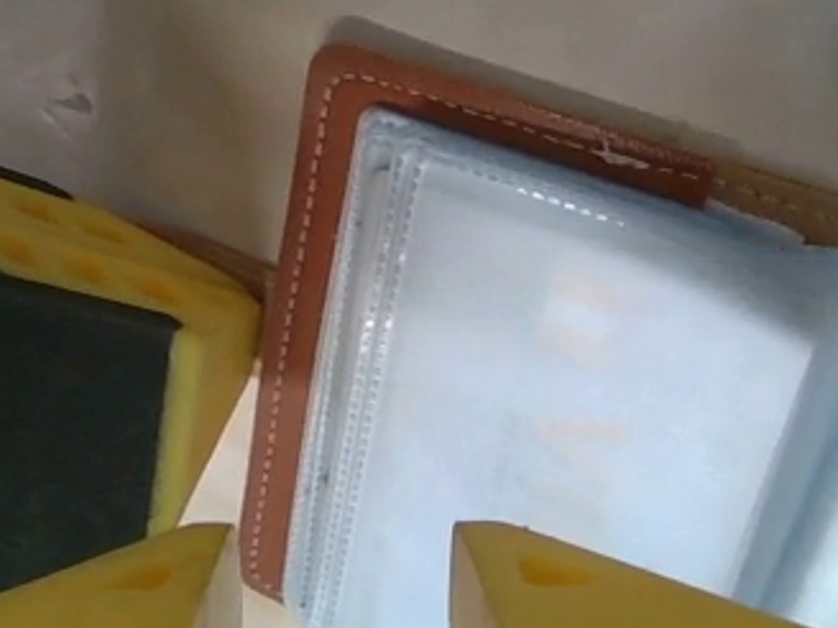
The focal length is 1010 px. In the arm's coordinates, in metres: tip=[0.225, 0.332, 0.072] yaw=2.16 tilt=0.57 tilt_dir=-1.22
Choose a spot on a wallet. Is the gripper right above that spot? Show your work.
Wallet: pixel (604, 333)
Going straight down, the gripper lands at: (541, 354)
Error right in the image ≈ 0.008 m
Error up in the image ≈ 0.005 m
Image right, in the arm's axes = (cos(yaw), sin(yaw)) = (cos(2.16), sin(2.16)) = (-0.556, 0.831)
Image up, in the arm's axes = (-sin(yaw), cos(yaw)) = (-0.831, -0.556)
Move = error right * image right + error up * image up = 0.008 * (-0.556, 0.831) + 0.005 * (-0.831, -0.556) = (-0.009, 0.004) m
New position = tip + move = (0.225, 0.332) + (-0.009, 0.004) = (0.216, 0.336) m
Distance to move = sqrt((-0.009)^2 + 0.004^2) = 0.010 m
Lined up (within 0.02 m)? 0.010 < 0.02, so yes
